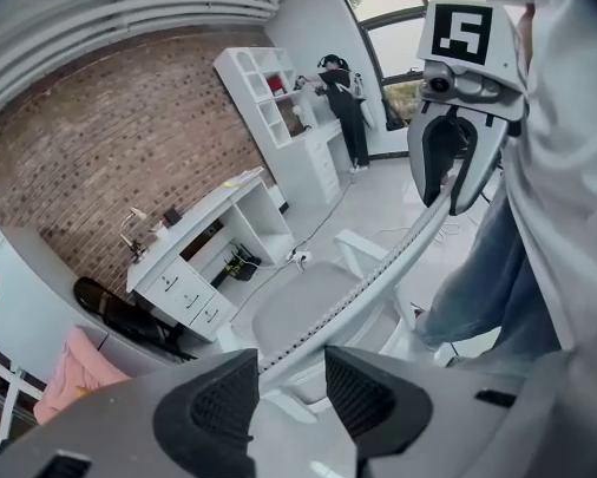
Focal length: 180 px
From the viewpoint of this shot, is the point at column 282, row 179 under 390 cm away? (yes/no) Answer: yes
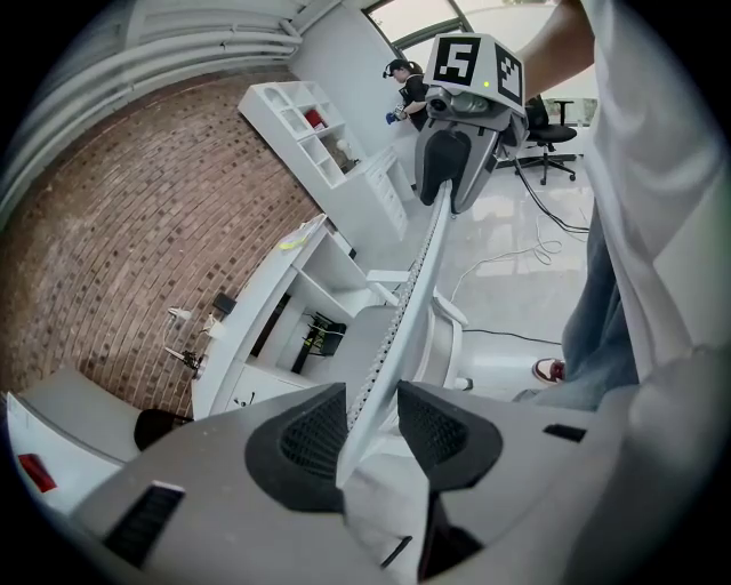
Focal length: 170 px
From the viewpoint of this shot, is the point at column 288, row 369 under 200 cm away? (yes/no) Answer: yes
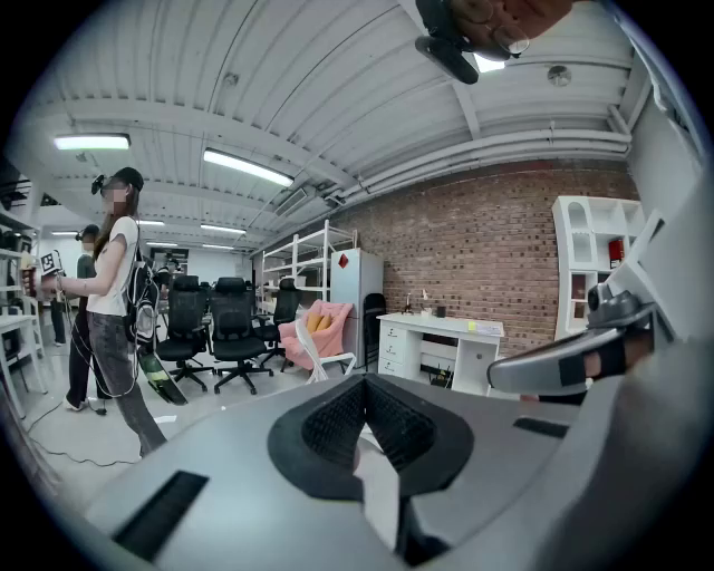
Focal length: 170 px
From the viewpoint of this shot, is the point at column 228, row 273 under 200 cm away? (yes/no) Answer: no
